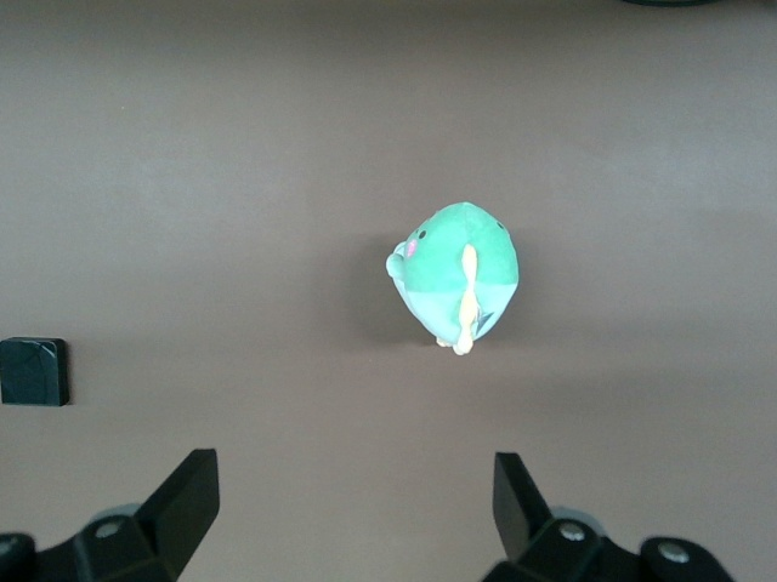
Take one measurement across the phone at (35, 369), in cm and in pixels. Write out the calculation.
Physical size ≈ 8.6 cm
Edge pixels: (35, 337), (35, 405)
Apparent size = 405 − 337 = 68 px
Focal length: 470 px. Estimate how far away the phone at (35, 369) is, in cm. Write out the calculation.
Distance = focal length × physical size ÷ apparent size = 470 × 8.6 ÷ 68 = 59.4 cm
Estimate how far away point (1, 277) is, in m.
0.574
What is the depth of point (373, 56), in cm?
54.0
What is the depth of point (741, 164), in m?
0.550
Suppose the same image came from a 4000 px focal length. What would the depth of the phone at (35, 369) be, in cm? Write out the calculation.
Distance = focal length × physical size ÷ apparent size = 4000 × 8.6 ÷ 68 = 505.9 cm
